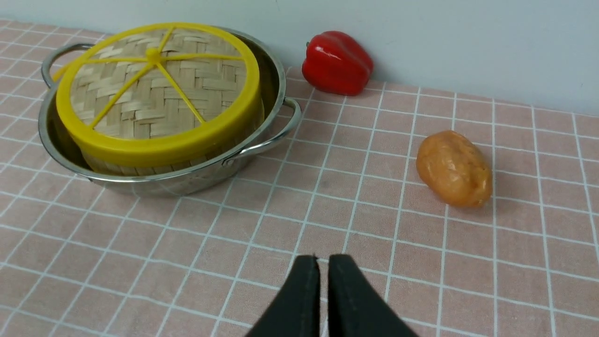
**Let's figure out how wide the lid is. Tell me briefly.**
roughly 216 millimetres

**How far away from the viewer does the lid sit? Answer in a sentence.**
The depth is 454 millimetres.

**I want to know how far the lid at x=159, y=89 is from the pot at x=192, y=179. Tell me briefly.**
roughly 103 millimetres

